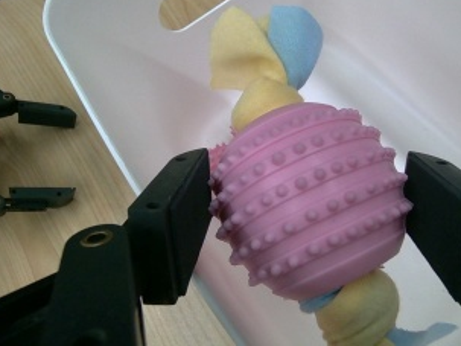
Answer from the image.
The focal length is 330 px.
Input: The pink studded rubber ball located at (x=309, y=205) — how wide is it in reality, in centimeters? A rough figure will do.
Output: 5
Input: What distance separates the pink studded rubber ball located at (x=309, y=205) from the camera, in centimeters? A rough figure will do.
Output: 8
